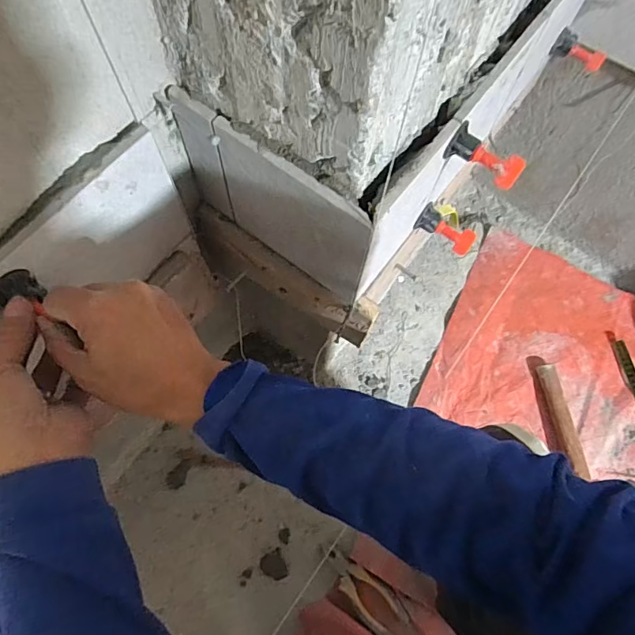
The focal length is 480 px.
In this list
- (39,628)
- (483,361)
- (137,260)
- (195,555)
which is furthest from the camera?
(483,361)

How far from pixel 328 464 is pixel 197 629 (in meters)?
0.593

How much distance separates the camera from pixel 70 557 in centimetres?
25.6

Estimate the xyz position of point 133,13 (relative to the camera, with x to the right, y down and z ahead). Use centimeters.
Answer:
(-12.0, -19.8, 31.2)

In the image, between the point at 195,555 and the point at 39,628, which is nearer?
the point at 39,628

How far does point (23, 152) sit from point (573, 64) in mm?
680

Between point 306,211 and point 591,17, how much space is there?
1.597ft

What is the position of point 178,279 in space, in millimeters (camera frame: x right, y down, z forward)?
(-141, -38, 487)

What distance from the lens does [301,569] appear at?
736 millimetres

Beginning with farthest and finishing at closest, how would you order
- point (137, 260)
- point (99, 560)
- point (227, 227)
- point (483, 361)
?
1. point (483, 361)
2. point (227, 227)
3. point (137, 260)
4. point (99, 560)

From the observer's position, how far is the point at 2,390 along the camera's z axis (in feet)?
0.913

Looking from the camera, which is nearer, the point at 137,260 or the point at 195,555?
the point at 137,260

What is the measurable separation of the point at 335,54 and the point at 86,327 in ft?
0.688

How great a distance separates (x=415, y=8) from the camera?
0.776 ft

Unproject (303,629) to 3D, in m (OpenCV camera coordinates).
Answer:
(-0.020, 0.458, 0.704)

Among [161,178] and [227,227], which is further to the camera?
[227,227]

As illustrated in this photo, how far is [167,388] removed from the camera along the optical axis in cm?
29.5

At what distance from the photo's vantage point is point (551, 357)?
84.7 cm

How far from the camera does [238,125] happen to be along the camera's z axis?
14.11 inches

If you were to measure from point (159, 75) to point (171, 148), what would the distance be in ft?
0.229

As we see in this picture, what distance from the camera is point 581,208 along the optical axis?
0.834 m

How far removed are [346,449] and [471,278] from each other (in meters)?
0.694

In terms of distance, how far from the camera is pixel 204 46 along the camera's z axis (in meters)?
0.318
